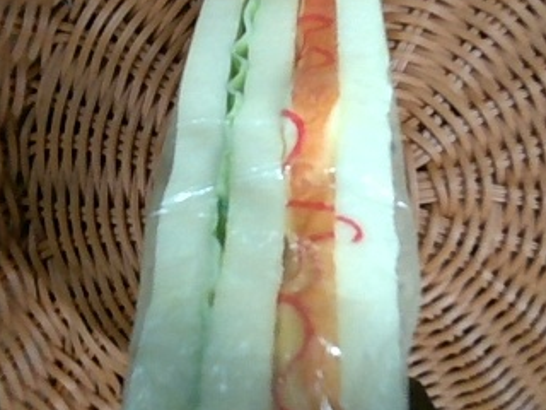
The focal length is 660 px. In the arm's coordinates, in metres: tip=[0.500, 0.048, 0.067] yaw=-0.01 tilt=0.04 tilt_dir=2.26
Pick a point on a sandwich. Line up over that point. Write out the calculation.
Sandwich: at (268, 323)
Spot straight below the gripper: (197, 390)
Gap right in the picture: about 0.018 m
Gap up in the picture: about 0.030 m
Picture right, in the arm's axes = (cos(yaw), sin(yaw)) = (cos(-0.01), sin(-0.01)) = (1.000, -0.010)
Picture up, in the arm's axes = (-sin(yaw), cos(yaw)) = (0.010, 1.000)
Move = gap right * picture right + gap up * picture up = 0.018 * (1.000, -0.010) + 0.030 * (0.010, 1.000) = (0.018, 0.030) m
New position = tip + move = (0.500, 0.048) + (0.018, 0.030) = (0.518, 0.078) m
Distance to move = sqrt(0.018^2 + 0.030^2) = 0.035 m
Lined up before moving (within 0.02 m)? 0.035 >= 0.02, so no
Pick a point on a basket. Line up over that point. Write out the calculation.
Basket: at (4, 84)
Spot straight below the gripper: (197, 390)
Gap right in the picture: about -0.062 m
Gap up in the picture: about 0.076 m
Picture right, in the arm's axes = (cos(yaw), sin(yaw)) = (cos(-0.01), sin(-0.01)) = (1.000, -0.010)
Picture up, in the arm's axes = (-sin(yaw), cos(yaw)) = (0.010, 1.000)
Move = gap right * picture right + gap up * picture up = -0.062 * (1.000, -0.010) + 0.076 * (0.010, 1.000) = (-0.061, 0.077) m
New position = tip + move = (0.500, 0.048) + (-0.061, 0.077) = (0.439, 0.125) m
Distance to move = sqrt((-0.061)^2 + 0.077^2) = 0.098 m
Lined up before moving (within 0.02 m)? 0.098 >= 0.02, so no
